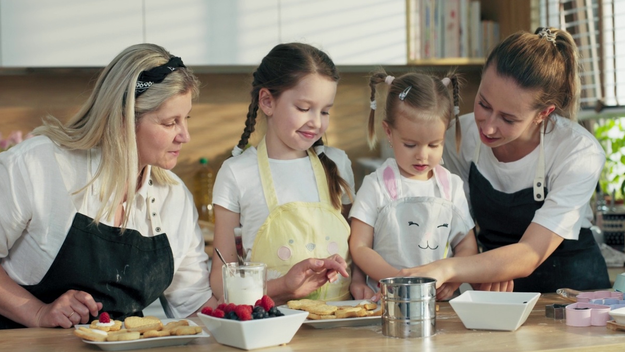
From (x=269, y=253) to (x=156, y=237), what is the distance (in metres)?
0.27

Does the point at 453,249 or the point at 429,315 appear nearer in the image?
the point at 429,315

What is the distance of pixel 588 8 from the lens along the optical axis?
2963mm

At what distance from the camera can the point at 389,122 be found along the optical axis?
182 cm

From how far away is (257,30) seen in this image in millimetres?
2957

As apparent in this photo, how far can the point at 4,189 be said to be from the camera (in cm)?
152

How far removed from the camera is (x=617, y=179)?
2853 mm

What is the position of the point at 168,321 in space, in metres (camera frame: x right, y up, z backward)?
(-0.28, -0.29, -1.41)

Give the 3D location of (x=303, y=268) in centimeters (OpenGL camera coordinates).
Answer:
(-2, -20, -151)

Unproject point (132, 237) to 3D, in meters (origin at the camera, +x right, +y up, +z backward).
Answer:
(-0.41, -0.14, -1.61)

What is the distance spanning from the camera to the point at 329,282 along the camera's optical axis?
162 cm

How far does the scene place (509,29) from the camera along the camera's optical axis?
3.31 m

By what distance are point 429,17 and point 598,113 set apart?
0.83 meters

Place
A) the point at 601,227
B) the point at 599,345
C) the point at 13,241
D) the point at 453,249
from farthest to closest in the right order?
the point at 601,227, the point at 453,249, the point at 13,241, the point at 599,345

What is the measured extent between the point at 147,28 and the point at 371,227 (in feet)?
5.04

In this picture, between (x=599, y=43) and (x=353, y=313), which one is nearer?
(x=353, y=313)

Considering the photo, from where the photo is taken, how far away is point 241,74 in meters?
3.28

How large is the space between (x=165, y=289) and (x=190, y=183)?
5.11 ft

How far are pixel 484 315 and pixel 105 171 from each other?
866 mm

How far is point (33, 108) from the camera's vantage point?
3097mm

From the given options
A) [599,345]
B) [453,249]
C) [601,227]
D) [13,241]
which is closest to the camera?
[599,345]

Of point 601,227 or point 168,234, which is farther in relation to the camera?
point 601,227

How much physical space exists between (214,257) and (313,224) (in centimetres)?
27
